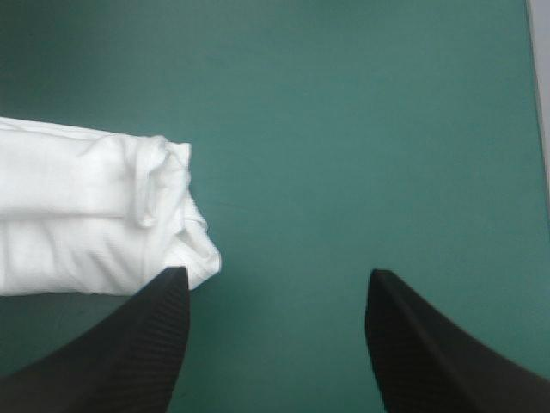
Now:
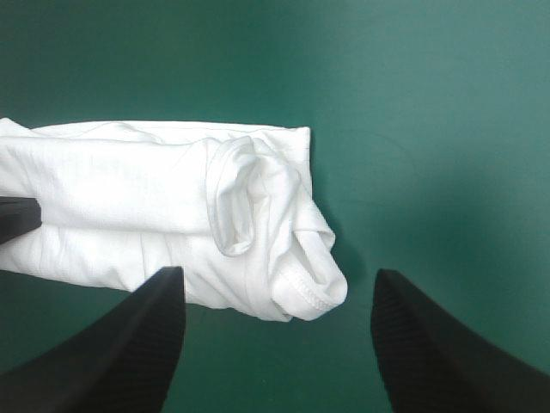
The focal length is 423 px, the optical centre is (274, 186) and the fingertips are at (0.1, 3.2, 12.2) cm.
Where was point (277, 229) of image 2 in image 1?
[173, 214]
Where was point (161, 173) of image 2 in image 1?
[67, 159]
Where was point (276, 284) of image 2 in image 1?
[166, 259]
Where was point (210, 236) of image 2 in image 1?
[114, 215]
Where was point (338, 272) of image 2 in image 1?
[215, 250]
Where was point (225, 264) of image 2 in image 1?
[124, 242]
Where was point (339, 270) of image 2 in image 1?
[215, 249]
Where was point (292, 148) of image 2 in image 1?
[181, 156]
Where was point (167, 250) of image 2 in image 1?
[45, 237]
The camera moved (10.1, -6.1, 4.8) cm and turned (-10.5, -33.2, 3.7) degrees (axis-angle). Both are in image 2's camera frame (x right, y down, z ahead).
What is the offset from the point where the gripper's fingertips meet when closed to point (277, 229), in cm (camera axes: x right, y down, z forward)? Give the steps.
Same point in image 1: (173, 214)
Lens distortion: small
Without the rotation = (173, 214) rotated by (10.5, 33.2, -3.7) degrees = (426, 132)
Disparity in x = 426 - 277 = 149 px
Pixels from centre = 426 - 274 = 152 px
Depth = (focal length × move right - pixels from centre × move ahead) / disparity = (423 × 10.1 - 152 × 4.8) / 149 = (4272.3 - 729.6) / 149 = 3542.7 / 149 = 23.8 cm
Right of the camera = (x - centre x) × depth / focal length = (277 - 274) × 23.8 / 423 = 0.2 cm
Down from the camera = (y - centre y) × depth / focal length = (229 - 186) × 23.8 / 423 = 2.4 cm
Offset = (right, down, depth) - fingertips = (0.2, 2.4, 23.8) - (0.1, 3.2, 12.2) = (0.1, -0.8, 11.6) cm
Would closing now pinch that exact spot? no
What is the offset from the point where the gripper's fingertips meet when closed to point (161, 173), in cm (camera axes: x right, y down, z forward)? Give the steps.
Same point in image 1: (67, 159)
Lens distortion: small
Without the rotation = (67, 159) rotated by (10.5, 33.2, -3.7) degrees = (322, 89)
Disparity in x = 322 - 161 = 161 px
Pixels from centre = 322 - 274 = 48 px
Depth = (focal length × move right - pixels from centre × move ahead) / disparity = (423 × 10.1 - 48 × 4.8) / 161 = (4272.3 - 230.4) / 161 = 4041.9 / 161 = 25.1 cm
Right of the camera = (x - centre x) × depth / focal length = (161 - 274) × 25.1 / 423 = -6.7 cm
Down from the camera = (y - centre y) × depth / focal length = (173 - 186) × 25.1 / 423 = -0.8 cm
Offset = (right, down, depth) - fingertips = (-6.7, -0.8, 25.1) - (0.1, 3.2, 12.2) = (-6.8, -4.0, 12.9) cm
Would closing now pinch that exact spot? no
